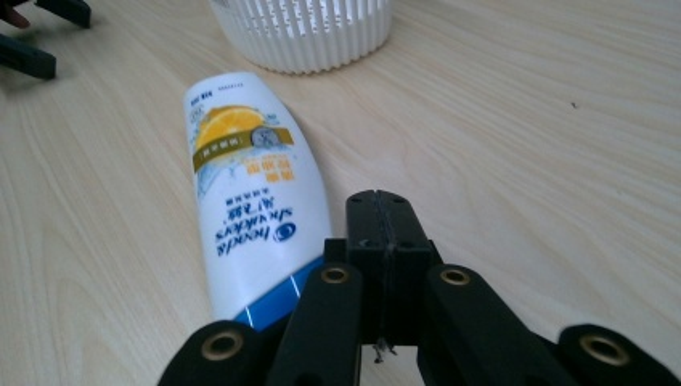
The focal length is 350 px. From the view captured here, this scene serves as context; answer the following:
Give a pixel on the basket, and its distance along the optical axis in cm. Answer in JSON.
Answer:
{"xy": [305, 28], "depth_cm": 21.7}

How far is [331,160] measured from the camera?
202 millimetres

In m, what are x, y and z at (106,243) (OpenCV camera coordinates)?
(-0.126, 0.027, 0.188)

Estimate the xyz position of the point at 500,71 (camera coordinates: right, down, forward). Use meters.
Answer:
(0.105, -0.080, 0.227)

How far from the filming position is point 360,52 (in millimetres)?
244

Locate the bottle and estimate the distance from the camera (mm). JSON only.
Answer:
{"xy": [249, 188], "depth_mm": 151}

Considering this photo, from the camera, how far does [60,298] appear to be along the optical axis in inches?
6.78

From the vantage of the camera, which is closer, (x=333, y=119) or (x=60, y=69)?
(x=333, y=119)

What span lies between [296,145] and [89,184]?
0.14 m

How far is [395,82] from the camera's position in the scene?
23.3cm

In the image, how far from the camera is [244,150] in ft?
0.54

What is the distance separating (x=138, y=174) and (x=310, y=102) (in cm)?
11.8

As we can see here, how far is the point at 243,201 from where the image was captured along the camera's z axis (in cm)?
14.7

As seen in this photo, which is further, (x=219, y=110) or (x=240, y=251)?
(x=219, y=110)

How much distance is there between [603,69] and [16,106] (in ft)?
1.40

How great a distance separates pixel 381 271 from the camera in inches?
3.07

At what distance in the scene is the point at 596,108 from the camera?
0.20 m

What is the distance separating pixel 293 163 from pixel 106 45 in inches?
10.68

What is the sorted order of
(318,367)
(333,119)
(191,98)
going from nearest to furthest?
(318,367) < (191,98) < (333,119)
